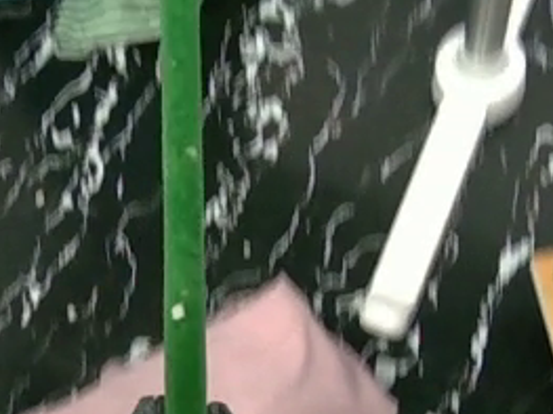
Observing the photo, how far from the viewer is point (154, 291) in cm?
54.8

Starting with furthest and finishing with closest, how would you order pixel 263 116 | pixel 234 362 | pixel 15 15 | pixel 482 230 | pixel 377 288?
1. pixel 15 15
2. pixel 263 116
3. pixel 482 230
4. pixel 377 288
5. pixel 234 362

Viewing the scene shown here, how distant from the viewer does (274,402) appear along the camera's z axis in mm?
452

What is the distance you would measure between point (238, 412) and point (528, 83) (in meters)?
0.30

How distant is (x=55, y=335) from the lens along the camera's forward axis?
21.33 inches

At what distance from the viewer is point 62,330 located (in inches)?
21.36

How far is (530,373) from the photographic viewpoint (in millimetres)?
509

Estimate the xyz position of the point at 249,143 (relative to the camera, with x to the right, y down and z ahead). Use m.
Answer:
(-0.020, -0.043, 0.584)

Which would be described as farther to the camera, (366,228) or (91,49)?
(91,49)

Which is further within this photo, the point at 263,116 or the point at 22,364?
the point at 263,116

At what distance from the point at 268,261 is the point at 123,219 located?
0.350 ft

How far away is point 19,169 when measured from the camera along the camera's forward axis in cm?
59.2

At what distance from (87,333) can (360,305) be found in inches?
7.16

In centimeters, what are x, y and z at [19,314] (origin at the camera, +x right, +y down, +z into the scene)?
(-17.7, 7.3, 55.0)

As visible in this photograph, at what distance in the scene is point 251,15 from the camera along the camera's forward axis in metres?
0.62

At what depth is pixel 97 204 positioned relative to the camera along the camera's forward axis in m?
0.58

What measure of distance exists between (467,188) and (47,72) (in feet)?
1.04
